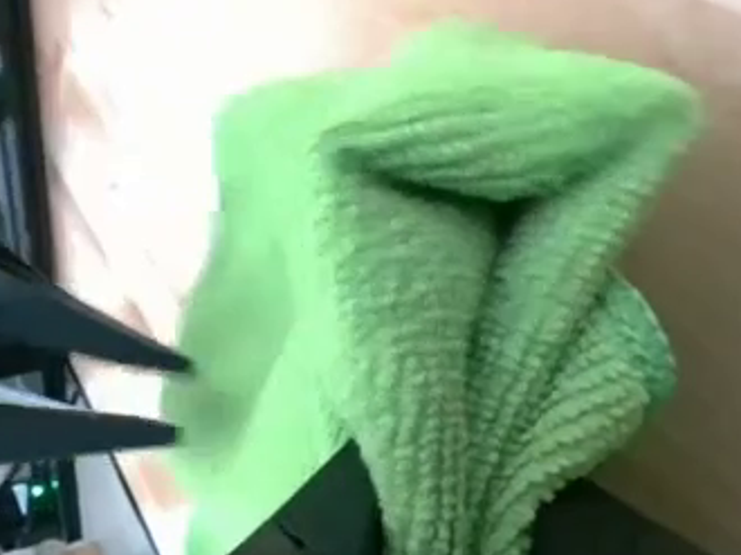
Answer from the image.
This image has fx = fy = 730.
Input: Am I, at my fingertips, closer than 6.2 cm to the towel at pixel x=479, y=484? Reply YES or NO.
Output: YES
